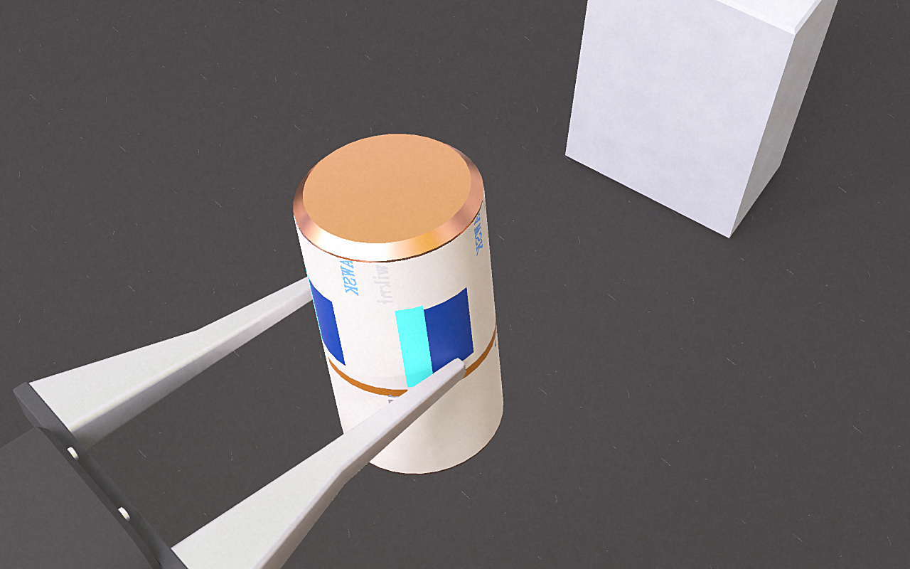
pixel 247,486 camera depth (centimeters): 139
pixel 247,486 distance from pixel 443,297 (centimeters): 100
Euclidean the can located at 404,291–pixel 660,400 (centimeters): 107
distance from camera to the can located at 404,291 (centimeters): 43
pixel 126,247 observed depth (centimeters): 157
depth reading for pixel 443,297 (centimeters): 44
